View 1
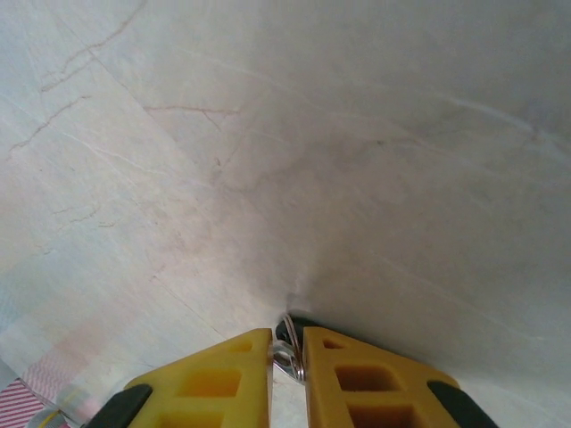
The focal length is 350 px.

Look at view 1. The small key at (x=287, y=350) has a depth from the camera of ten centimetres.
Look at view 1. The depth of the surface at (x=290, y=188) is seven centimetres.
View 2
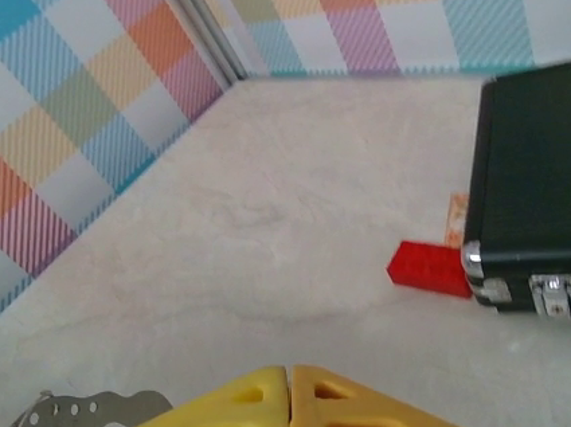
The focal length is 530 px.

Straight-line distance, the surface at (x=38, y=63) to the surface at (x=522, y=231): sixty-six centimetres.
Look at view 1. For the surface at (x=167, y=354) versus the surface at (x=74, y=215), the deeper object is the surface at (x=167, y=354).
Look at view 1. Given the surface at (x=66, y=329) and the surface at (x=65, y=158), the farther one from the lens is the surface at (x=66, y=329).
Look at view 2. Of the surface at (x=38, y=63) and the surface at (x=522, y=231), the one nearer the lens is the surface at (x=522, y=231).
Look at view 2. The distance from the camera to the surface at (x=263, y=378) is nine centimetres.
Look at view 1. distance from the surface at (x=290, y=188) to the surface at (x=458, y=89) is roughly four centimetres
